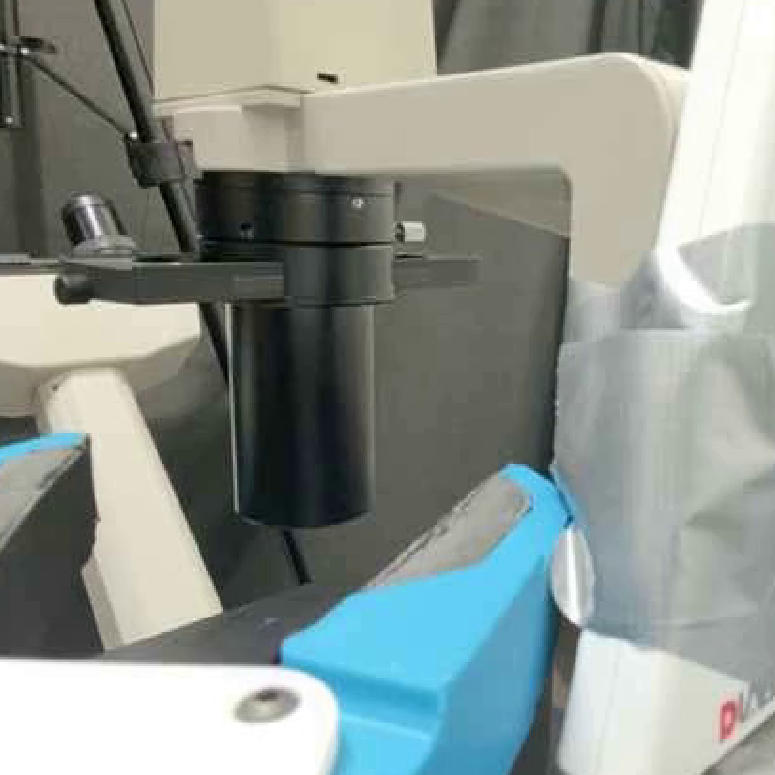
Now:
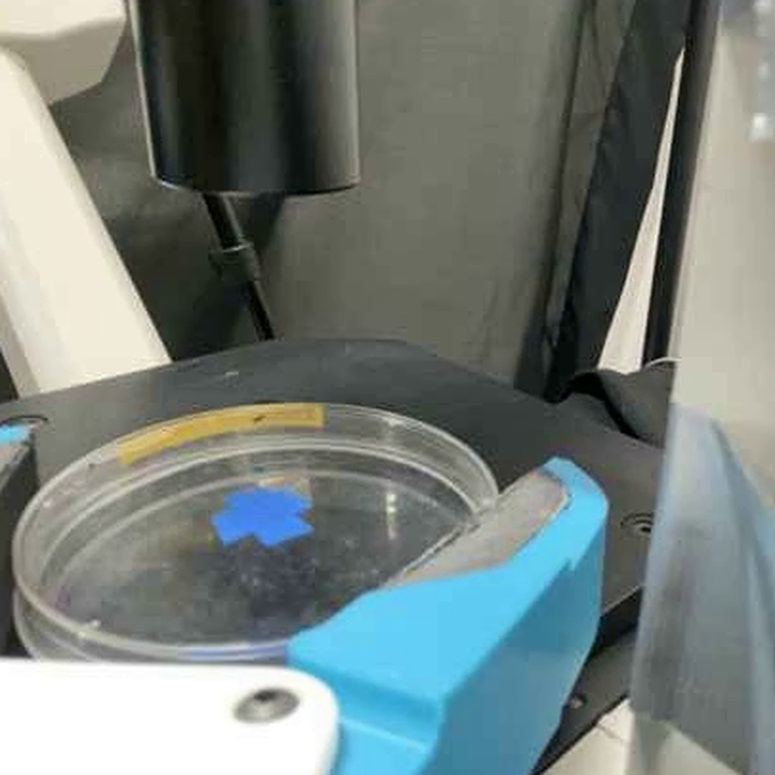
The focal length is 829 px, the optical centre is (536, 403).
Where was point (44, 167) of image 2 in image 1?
[136, 459]
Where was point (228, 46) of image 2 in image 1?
[295, 440]
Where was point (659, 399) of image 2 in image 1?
hidden
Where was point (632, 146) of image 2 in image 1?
hidden
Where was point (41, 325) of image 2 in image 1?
[127, 587]
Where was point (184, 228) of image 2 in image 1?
[217, 446]
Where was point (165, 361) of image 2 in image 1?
[217, 609]
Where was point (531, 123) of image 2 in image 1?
[524, 343]
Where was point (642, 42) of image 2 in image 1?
hidden
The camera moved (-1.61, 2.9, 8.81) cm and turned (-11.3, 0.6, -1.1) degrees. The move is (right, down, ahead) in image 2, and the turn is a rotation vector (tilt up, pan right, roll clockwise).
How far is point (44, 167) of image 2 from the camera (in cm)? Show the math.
In image 1: (136, 459)
Lens distortion: too large to triangulate
Depth by eye ≈ 29.5 cm
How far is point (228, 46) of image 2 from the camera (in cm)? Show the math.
In image 1: (295, 440)
Lens distortion: small
Without the rotation = (295, 440) rotated by (11.3, -0.6, 1.1) degrees = (284, 271)
Disparity in y = 271 − 46 = 225 px
Pixels from centre = 271 − 403 = -132 px
Depth = (focal length × move down − pixels from centre × move ahead) / disparity = (829 × 2.9 − (-132) × 8.81) / 225 = (2404.1 − (-1162.92)) / 225 = 3567.02 / 225 = 15.9 cm
